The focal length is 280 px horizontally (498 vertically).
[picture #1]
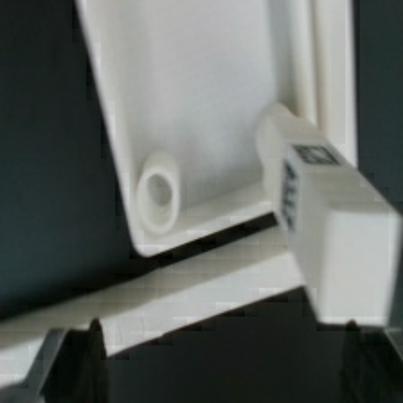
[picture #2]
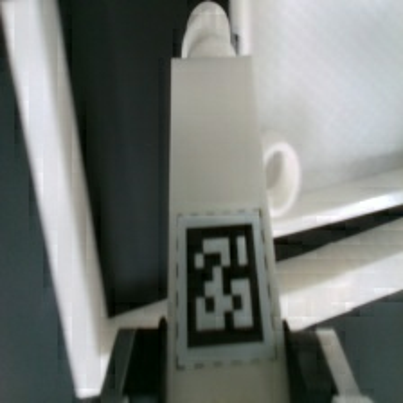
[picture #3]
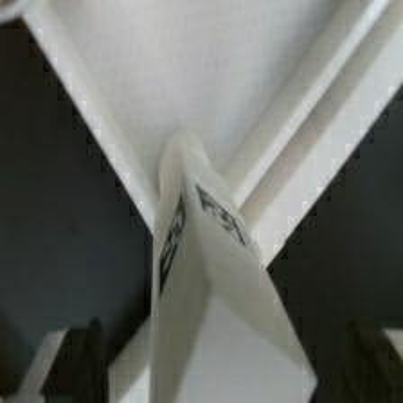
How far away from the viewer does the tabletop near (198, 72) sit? 185 millimeters
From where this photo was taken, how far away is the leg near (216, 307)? 61 millimeters
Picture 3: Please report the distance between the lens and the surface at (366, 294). 265 millimeters
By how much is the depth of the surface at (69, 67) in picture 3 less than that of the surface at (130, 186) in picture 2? 85 millimeters
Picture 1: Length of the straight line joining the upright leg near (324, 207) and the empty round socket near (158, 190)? 155 millimeters
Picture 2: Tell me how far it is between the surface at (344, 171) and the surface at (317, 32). 71 millimeters
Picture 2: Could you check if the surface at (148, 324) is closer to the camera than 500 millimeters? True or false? True
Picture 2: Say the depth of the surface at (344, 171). 242 millimeters
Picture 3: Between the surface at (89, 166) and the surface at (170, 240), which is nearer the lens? The surface at (170, 240)
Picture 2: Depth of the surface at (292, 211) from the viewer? 222 millimeters
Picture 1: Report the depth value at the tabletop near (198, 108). 236 millimeters
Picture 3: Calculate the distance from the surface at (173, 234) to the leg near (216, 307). 50 millimeters
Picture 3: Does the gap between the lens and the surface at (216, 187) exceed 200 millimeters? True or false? False
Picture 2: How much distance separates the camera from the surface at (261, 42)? 215 millimeters
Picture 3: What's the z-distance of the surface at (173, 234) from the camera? 109 millimeters
